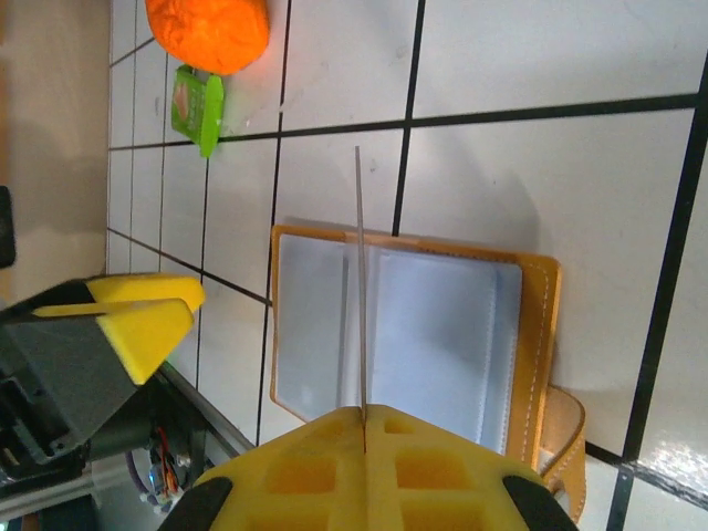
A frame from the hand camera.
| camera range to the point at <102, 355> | 7in |
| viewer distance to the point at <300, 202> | 9in |
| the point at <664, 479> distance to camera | 5in |
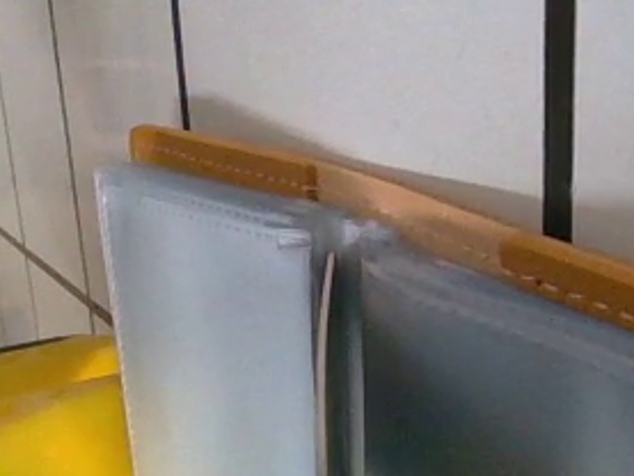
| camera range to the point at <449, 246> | 4in |
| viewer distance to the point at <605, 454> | 3in |
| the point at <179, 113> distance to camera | 7in |
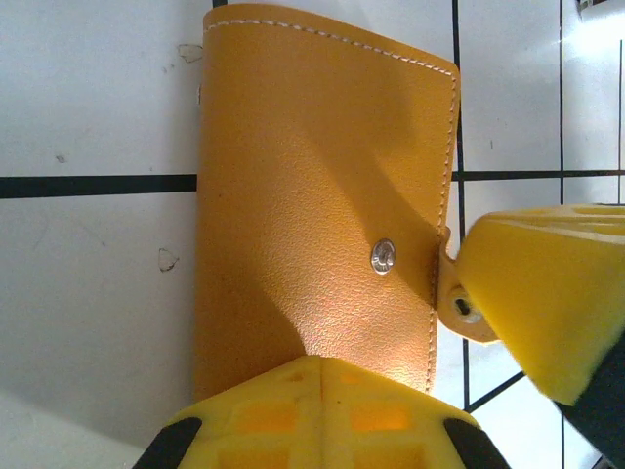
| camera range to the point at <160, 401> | 3in |
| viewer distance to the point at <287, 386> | 3in |
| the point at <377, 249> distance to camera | 4in |
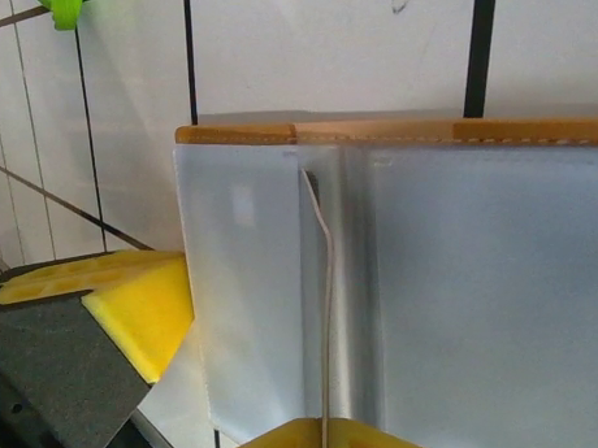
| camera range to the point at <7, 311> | 6in |
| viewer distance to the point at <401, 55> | 4in |
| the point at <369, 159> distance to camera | 4in |
